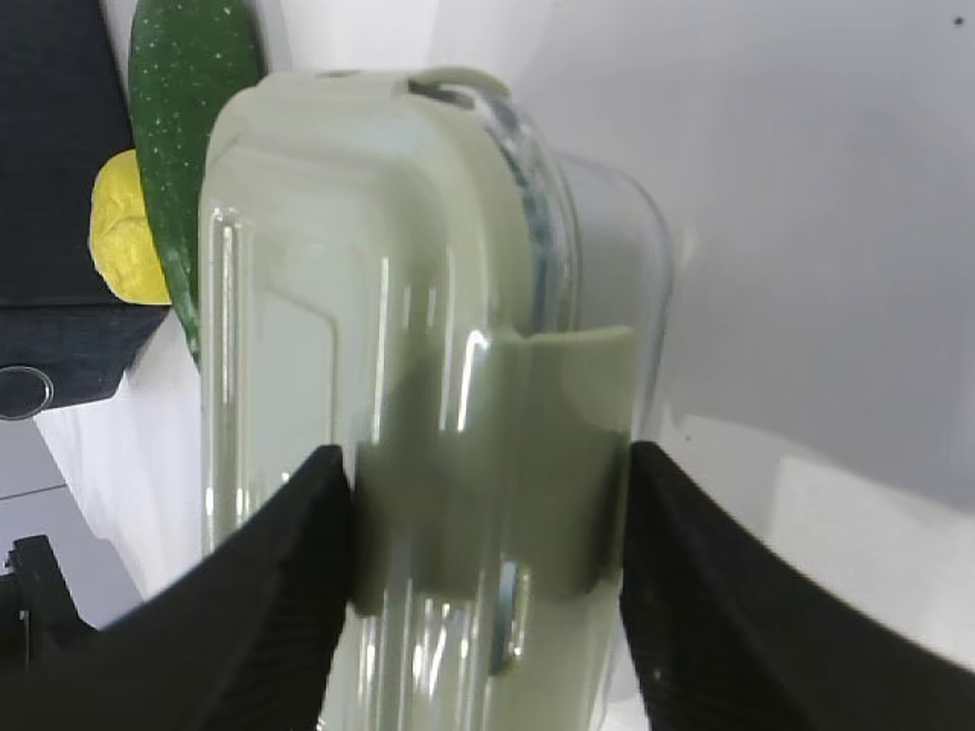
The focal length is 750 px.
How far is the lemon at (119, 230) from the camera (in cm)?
27.5
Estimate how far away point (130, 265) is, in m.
0.275
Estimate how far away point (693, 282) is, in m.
0.136
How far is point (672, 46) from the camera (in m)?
0.133
